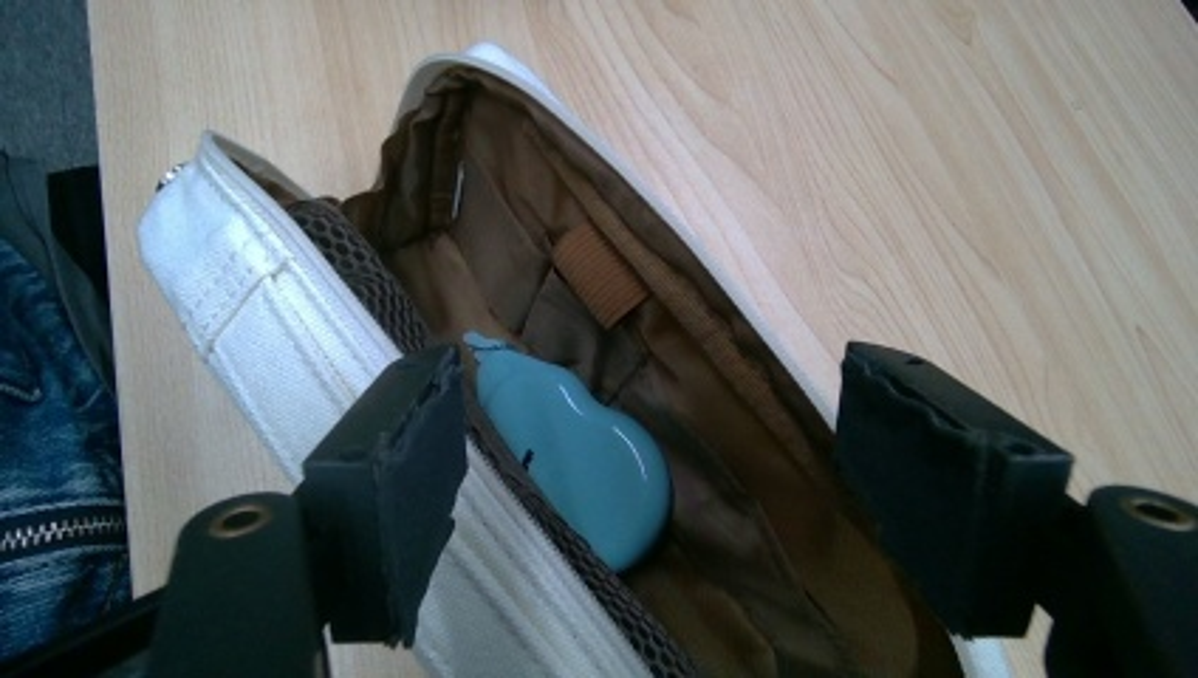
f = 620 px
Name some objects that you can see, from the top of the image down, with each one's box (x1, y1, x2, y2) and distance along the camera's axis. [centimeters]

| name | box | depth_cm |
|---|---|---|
| white bag | [141, 45, 695, 675] | 11.6 |
| teal computer mouse | [463, 333, 670, 571] | 18.4 |

